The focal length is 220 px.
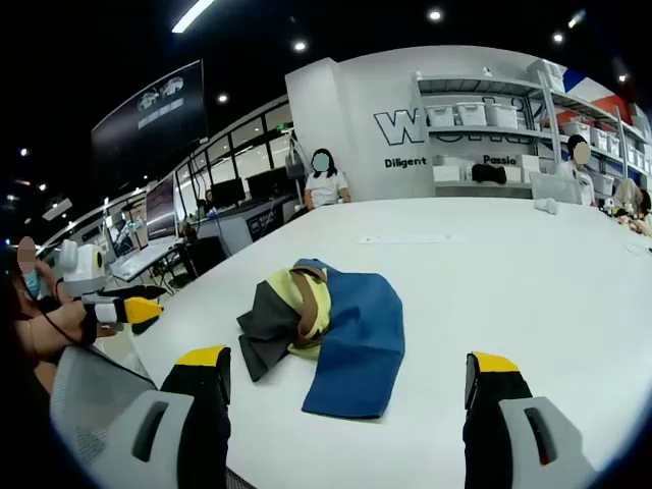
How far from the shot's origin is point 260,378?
0.767 feet

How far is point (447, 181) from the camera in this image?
1.78 m

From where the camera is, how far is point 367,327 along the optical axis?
10.35 inches

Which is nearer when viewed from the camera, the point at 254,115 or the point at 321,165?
the point at 321,165

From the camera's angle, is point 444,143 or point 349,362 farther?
point 444,143

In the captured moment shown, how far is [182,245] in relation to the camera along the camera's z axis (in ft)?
2.00

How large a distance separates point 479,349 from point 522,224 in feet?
1.84

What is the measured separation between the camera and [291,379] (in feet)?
0.75

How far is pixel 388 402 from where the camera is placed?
0.588ft

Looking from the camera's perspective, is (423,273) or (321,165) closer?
(423,273)

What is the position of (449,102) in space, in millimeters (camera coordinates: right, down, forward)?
(1329, -1842, 1826)

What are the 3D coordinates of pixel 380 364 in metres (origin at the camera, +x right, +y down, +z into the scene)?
(0.048, 0.125, 0.223)

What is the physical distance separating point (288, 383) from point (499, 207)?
94.3cm

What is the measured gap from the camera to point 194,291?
51.0 centimetres

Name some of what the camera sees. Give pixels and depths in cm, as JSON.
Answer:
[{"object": "garment", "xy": [335, 321], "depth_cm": 27.0}]

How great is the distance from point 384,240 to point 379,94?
8.335 ft

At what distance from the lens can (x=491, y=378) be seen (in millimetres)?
62

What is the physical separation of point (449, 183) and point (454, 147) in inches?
30.01
